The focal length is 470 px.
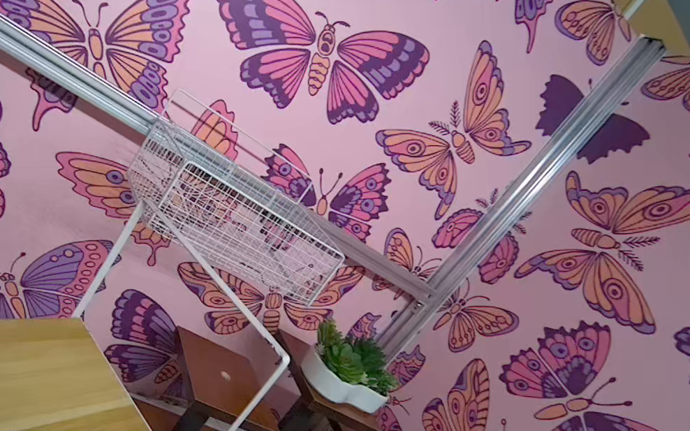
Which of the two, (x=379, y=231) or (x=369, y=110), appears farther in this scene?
(x=379, y=231)

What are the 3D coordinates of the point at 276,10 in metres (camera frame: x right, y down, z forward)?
(-0.095, -0.256, 0.639)

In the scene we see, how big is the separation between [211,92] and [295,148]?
0.166 metres

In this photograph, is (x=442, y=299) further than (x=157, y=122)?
Yes

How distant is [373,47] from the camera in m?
0.753

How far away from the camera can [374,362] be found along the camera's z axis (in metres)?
0.718

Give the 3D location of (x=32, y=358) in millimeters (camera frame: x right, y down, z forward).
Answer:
(-262, 115, 342)

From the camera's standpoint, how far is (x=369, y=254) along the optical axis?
35.46 inches

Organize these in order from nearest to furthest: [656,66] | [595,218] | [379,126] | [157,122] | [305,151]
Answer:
[157,122] < [305,151] < [379,126] < [595,218] < [656,66]

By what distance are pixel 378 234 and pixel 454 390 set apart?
0.300 m

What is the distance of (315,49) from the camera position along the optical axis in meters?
0.697

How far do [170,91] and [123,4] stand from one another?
114mm

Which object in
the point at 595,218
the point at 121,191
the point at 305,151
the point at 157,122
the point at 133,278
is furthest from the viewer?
the point at 595,218

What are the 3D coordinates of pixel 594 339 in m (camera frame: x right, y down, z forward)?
(0.365, 0.183, 0.880)

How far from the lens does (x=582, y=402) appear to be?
2.787ft

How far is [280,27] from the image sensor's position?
653 millimetres

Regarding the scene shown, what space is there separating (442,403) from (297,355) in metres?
0.357

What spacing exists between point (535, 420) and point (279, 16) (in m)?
0.708

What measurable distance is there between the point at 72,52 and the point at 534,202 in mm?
850

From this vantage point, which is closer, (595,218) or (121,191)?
(121,191)

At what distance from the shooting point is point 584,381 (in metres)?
0.862

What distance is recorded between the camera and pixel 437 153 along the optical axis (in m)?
0.912

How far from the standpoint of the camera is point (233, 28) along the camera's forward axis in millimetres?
614
